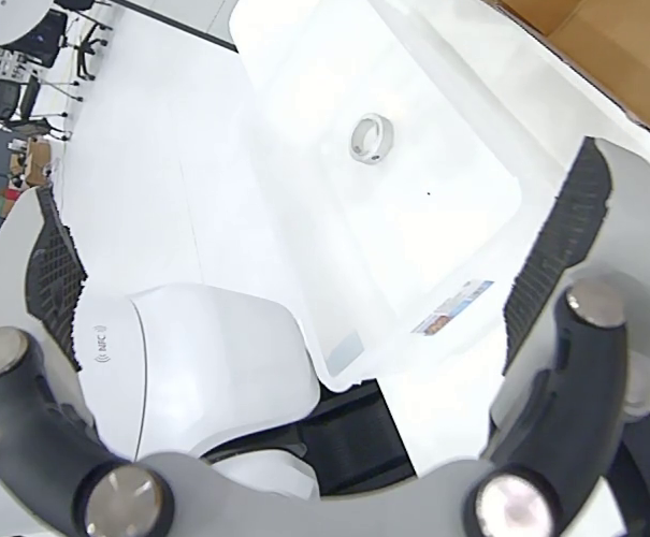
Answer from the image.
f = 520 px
(1) Depth to the surface at (268, 71), please. (in cm) Return JSON.
Solution: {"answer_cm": 72.2}
(2) How far would I have to move to get from the surface at (234, 403) to the surface at (182, 127) in a straight line in cm? Return JSON.
Solution: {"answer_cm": 276.2}
(3) How much distance separates the camera from the surface at (261, 375) in cm? Return JSON.
Solution: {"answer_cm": 53.9}
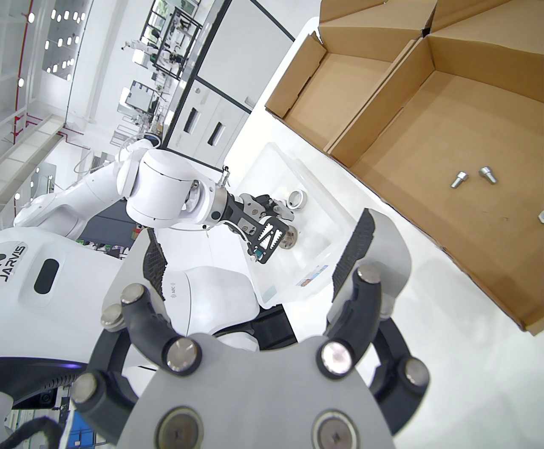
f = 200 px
(4) Depth to the surface at (123, 228), please. (in cm) Return JSON.
Solution: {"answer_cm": 458.0}
(5) How far would I have to move to get from the surface at (123, 228) to the surface at (77, 10) in a straight line in cm? Return JSON.
Solution: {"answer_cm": 522.7}
(6) How much distance separates the camera from the surface at (364, 20) in cm? Return JSON.
Solution: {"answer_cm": 37.2}
